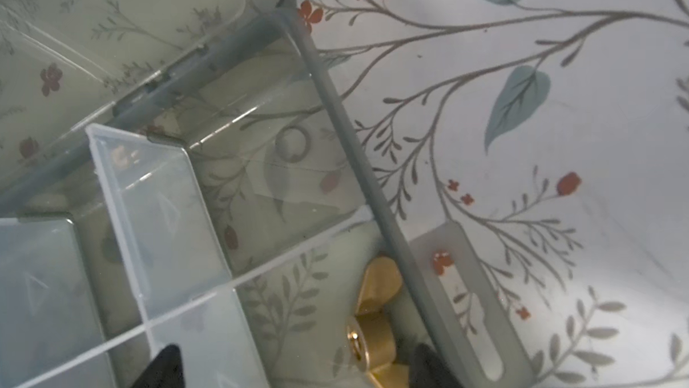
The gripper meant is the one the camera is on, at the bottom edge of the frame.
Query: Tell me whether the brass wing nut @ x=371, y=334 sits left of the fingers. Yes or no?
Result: No
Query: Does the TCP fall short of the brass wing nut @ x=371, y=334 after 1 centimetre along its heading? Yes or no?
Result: Yes
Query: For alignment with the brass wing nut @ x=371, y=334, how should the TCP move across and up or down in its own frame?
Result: Right by 2.4 cm and down by 2.3 cm
